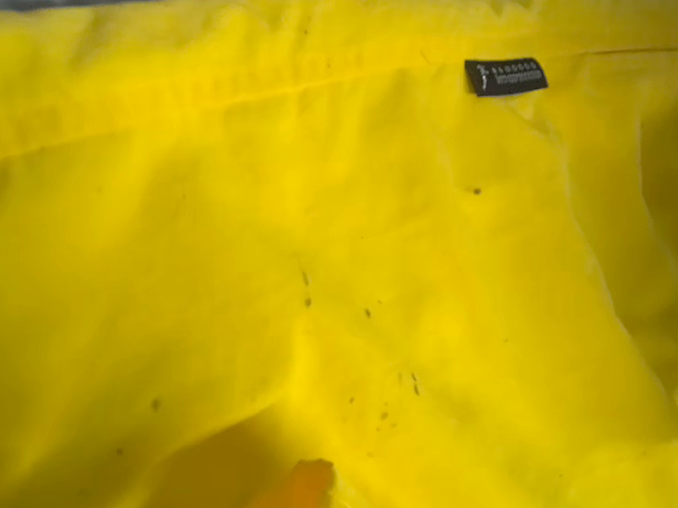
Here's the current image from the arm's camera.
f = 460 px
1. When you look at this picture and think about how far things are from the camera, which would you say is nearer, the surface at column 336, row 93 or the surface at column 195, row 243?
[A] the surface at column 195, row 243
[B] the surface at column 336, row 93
A
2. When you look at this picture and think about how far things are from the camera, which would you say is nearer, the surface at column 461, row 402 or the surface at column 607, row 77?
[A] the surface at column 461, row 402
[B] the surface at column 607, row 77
A
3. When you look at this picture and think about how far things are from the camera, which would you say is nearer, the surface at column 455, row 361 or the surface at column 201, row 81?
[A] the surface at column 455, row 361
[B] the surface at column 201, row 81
B
